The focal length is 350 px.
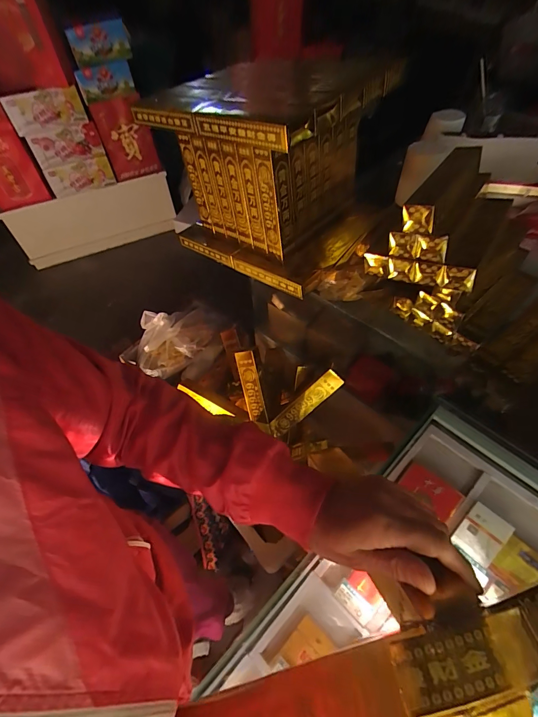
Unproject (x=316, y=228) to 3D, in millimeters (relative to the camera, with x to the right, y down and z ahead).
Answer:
(99, -272, 732)

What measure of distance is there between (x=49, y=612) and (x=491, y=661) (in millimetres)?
249

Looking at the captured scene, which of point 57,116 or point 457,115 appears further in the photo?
point 57,116

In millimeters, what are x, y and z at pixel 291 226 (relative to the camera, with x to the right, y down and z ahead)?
(43, -255, 677)

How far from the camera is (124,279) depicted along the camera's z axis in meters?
2.30

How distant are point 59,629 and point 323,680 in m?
0.17

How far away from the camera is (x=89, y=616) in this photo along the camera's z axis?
7.66 inches

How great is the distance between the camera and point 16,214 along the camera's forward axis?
1.87 metres

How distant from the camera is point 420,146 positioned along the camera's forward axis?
81.4 cm

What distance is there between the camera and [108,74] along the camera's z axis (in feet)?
5.09

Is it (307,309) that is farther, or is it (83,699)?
(307,309)

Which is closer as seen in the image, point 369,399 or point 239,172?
point 239,172

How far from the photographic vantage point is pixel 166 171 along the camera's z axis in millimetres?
2040

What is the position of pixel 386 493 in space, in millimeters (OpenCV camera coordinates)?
(95, 109, 283)

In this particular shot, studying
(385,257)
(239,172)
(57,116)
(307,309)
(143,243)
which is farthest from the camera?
(143,243)

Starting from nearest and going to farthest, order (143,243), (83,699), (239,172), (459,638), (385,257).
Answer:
(83,699) → (459,638) → (385,257) → (239,172) → (143,243)

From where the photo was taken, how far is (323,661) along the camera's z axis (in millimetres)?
244

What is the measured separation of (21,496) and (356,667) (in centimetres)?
23.2

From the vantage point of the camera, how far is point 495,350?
1.908 feet

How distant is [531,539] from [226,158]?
0.76 metres

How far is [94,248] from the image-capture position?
2176 millimetres

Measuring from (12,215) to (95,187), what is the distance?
45.5 cm

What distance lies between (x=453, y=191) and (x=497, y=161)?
1.204 feet
